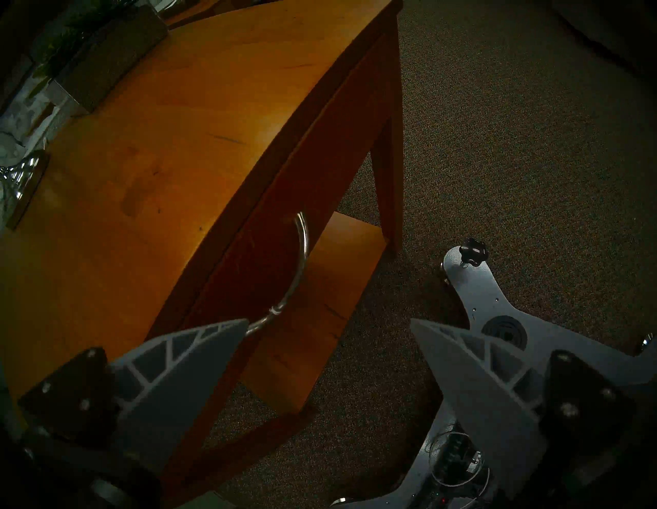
the handle located at (x=301, y=262) z distance from camera: 18 cm
the spot at pixel (x=212, y=193) depth estimate: 14 cm
farther one between the spot at pixel (x=495, y=44) and the spot at pixel (x=508, y=361): the spot at pixel (x=495, y=44)
distance from camera to the spot at pixel (x=514, y=77): 85 cm
the spot at pixel (x=472, y=31) camera distance: 102 cm
estimated depth of the spot at pixel (x=175, y=471): 17 cm
